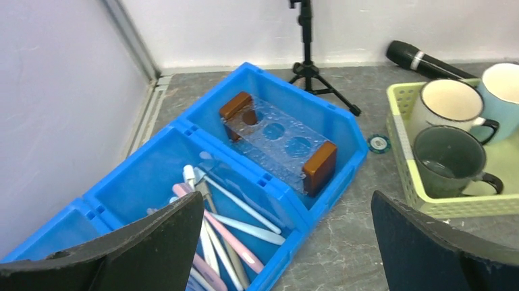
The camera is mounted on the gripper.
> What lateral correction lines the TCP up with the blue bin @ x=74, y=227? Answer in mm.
Left: 264 mm
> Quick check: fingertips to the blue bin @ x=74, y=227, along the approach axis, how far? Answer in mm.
About 85 mm
